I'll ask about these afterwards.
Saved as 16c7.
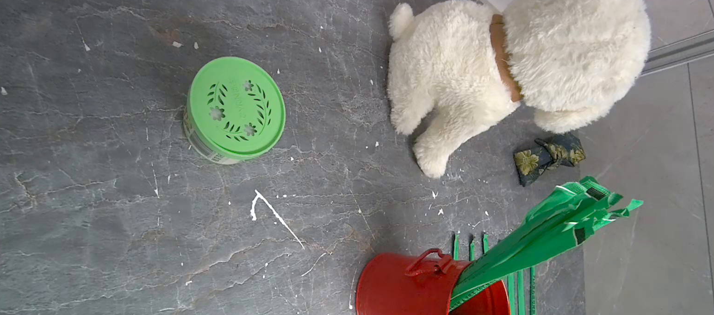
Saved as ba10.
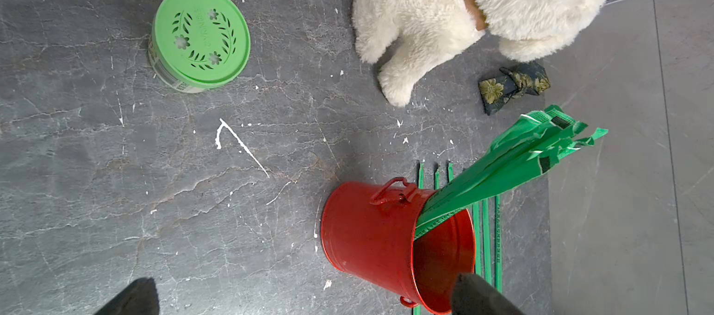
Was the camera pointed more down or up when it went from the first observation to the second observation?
Down.
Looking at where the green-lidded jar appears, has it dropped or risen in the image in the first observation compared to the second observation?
Dropped.
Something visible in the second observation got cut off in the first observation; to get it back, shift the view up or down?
Down.
